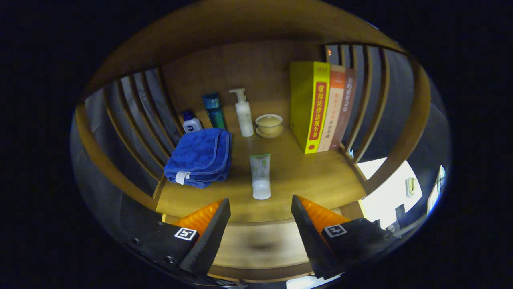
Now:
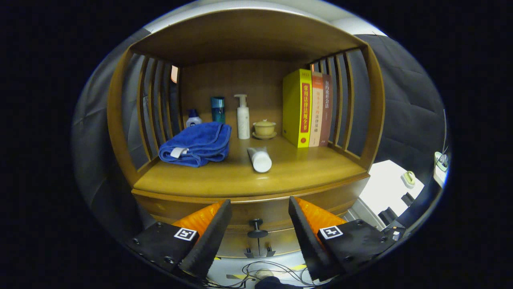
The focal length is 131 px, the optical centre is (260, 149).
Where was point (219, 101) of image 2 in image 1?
[213, 101]
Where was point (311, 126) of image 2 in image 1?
[322, 133]
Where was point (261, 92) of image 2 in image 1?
[263, 80]
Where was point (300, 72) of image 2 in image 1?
[315, 66]
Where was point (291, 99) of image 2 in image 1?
[300, 95]
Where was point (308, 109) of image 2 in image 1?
[321, 115]
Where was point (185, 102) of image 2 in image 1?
[176, 101]
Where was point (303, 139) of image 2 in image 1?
[311, 146]
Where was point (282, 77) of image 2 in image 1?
[289, 60]
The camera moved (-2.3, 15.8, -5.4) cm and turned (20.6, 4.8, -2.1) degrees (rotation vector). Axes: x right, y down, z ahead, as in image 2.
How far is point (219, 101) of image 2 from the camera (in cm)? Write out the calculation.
In image 1: (213, 101)
Lens distortion: too large to triangulate
Depth ≈ 44.0 cm
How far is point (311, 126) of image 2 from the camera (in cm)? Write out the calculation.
In image 1: (322, 133)
Lens distortion: too large to triangulate
Depth ≈ 38.3 cm
